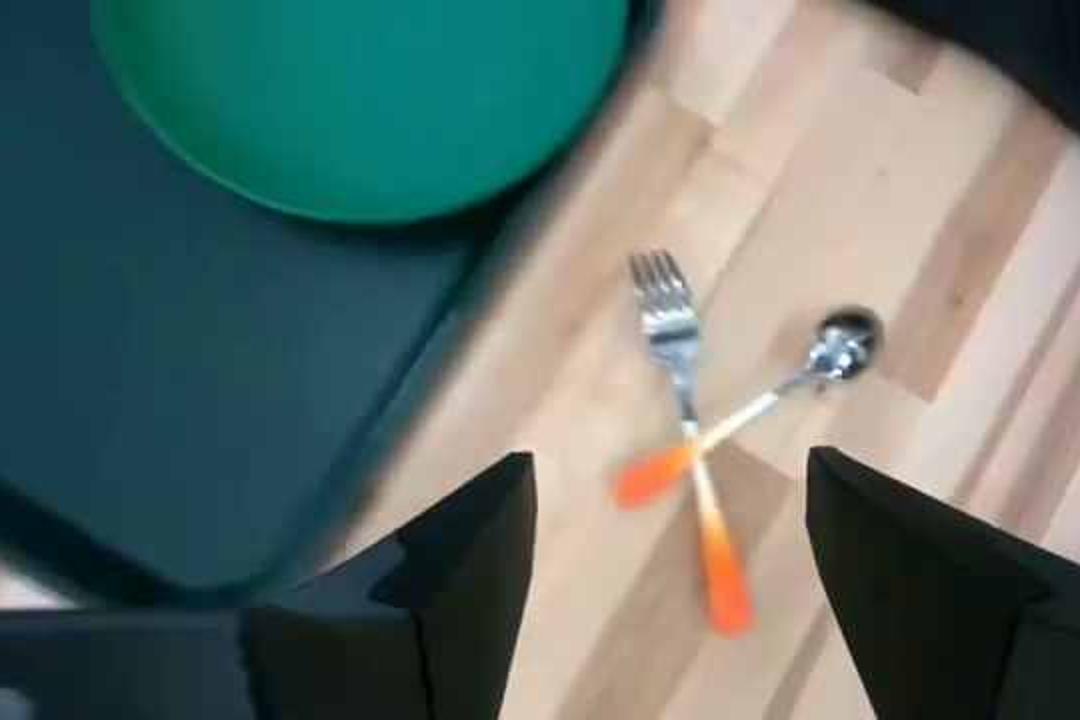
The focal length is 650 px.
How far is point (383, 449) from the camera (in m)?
0.328
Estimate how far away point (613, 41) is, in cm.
32.7
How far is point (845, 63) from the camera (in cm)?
36.6
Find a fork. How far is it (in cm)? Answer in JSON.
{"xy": [663, 291], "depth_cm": 33.2}
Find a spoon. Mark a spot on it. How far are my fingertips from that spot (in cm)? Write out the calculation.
Where the fingertips would meet: pixel (668, 480), depth ~ 11.0 cm
Spoon: pixel (839, 357), depth ~ 34.1 cm
Ahead = object depth - fingertip depth = 34.1 - 11.0 = 23.1 cm
Right of the fingertips ~ 11.2 cm
Down from the fingertips ~ -2.4 cm
Distance = sqrt(ahead**2 + right**2 + down**2) = sqrt(23.1**2 + 11.2**2 + (-2.4)**2) = 25.8 cm
